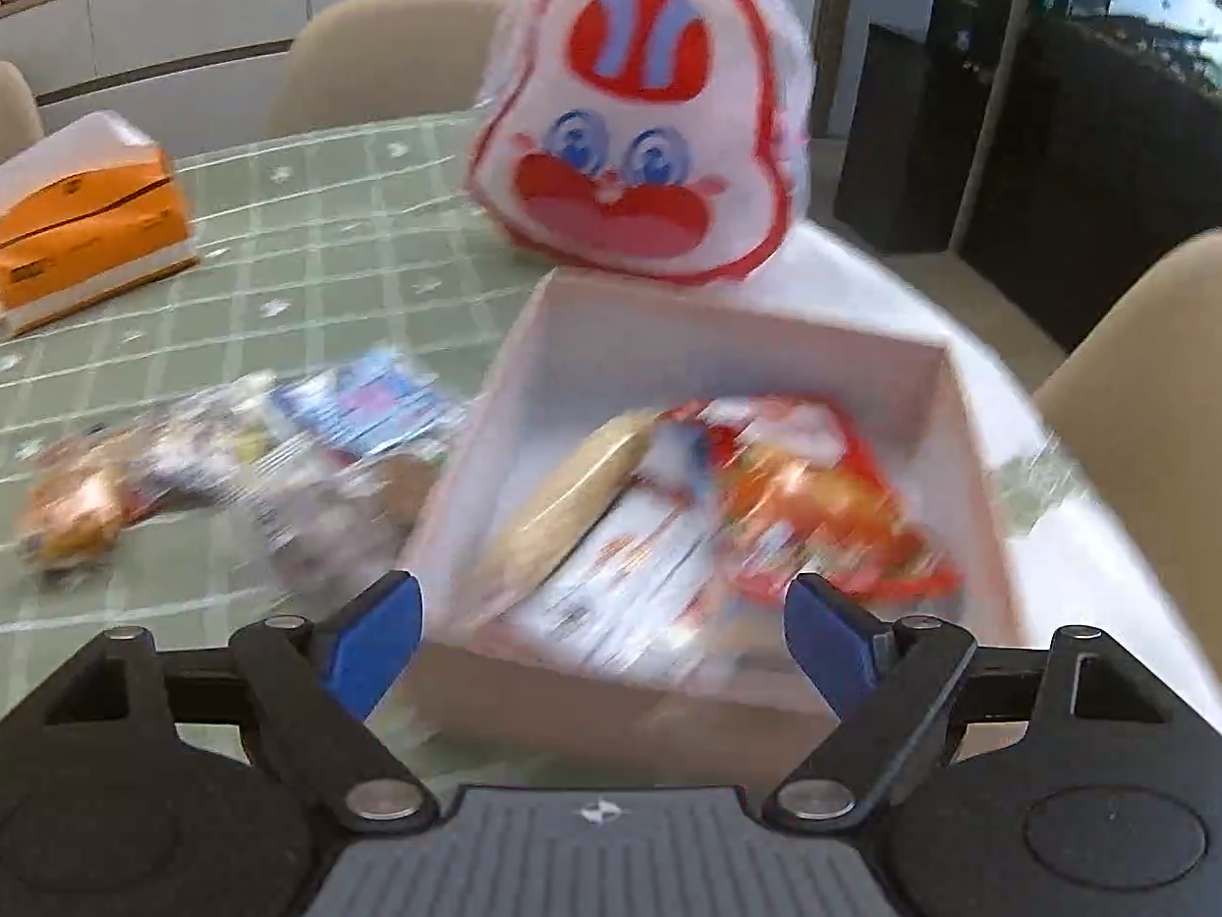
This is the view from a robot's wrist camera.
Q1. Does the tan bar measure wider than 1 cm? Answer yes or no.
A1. Yes.

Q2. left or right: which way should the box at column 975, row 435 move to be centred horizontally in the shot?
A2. Left.

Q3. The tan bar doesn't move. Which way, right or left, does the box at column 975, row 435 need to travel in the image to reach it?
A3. Left.

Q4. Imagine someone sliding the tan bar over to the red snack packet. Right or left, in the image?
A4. Right.

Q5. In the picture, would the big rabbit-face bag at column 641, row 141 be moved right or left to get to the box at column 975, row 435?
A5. Right.

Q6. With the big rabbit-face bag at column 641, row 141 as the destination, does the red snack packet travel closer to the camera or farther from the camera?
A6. Farther.

